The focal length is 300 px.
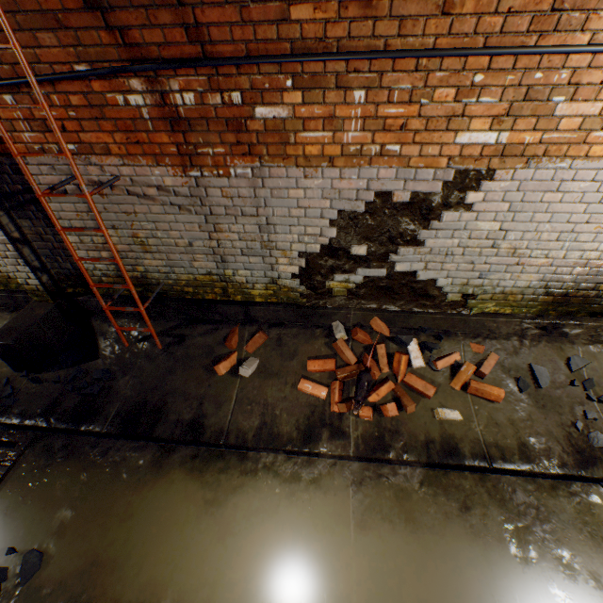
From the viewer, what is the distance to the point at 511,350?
339cm

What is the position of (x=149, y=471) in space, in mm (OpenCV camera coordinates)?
(-1456, 1627, 2885)

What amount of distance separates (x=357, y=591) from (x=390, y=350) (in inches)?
82.5

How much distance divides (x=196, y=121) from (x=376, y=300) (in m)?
2.47

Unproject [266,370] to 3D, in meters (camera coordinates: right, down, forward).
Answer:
(-0.41, 0.80, 3.46)

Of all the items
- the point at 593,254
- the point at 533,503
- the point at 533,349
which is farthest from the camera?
the point at 533,349

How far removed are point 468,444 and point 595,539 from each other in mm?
1047

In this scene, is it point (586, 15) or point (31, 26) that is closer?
point (586, 15)

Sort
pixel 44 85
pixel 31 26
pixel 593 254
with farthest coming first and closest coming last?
pixel 593 254 → pixel 44 85 → pixel 31 26

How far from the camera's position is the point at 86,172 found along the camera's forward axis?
283 centimetres

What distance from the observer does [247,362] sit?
3436mm

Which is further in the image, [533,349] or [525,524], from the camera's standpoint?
[533,349]

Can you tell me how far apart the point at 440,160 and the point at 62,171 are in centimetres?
341

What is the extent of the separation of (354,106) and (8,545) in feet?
14.6

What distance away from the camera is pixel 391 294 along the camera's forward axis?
3412 millimetres

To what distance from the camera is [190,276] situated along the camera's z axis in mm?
3535

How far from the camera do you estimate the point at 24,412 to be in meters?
3.25

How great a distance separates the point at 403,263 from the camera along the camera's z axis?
3119mm

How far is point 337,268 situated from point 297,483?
213 centimetres

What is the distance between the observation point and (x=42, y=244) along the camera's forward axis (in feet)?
11.3

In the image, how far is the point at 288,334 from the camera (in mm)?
3621

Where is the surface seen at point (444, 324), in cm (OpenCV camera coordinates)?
(165, 27, 349)

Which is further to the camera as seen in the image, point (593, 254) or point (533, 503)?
point (593, 254)
